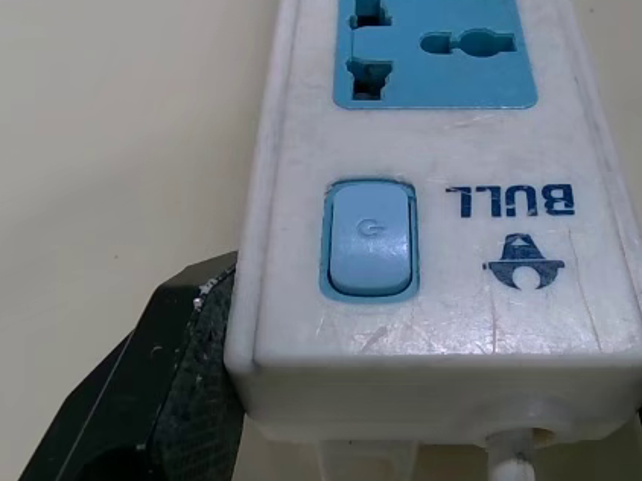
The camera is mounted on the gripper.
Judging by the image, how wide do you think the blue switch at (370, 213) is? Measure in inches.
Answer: 0.5
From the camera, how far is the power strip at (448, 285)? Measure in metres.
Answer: 0.078
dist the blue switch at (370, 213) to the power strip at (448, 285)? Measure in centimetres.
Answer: 1.5
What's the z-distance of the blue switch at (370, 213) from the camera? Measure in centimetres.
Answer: 8.3
